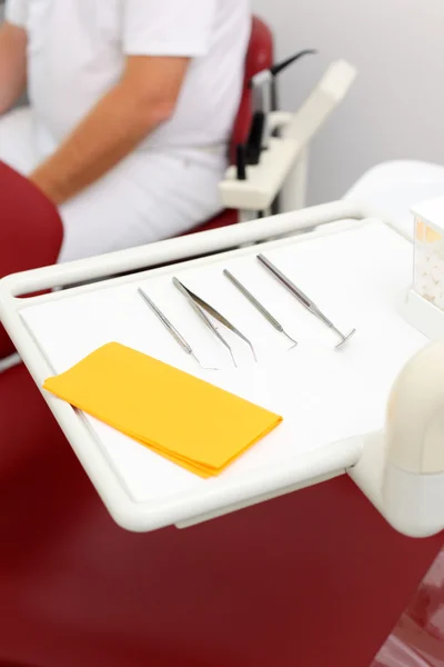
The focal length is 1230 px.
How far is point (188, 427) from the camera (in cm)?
101.3
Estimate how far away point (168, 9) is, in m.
1.520
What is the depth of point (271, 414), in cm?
101.6
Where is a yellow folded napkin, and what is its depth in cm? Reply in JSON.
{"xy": [163, 407], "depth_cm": 103.2}
